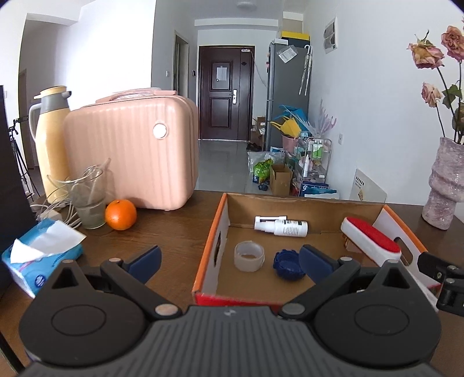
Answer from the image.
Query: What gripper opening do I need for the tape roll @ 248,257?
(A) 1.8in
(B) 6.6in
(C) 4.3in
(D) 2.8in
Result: A
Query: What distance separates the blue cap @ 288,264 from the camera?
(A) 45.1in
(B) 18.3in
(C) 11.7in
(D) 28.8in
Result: C
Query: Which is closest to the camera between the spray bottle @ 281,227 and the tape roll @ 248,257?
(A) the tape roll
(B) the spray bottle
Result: A
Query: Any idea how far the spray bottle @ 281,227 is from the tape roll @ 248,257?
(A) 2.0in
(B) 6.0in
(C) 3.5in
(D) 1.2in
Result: C
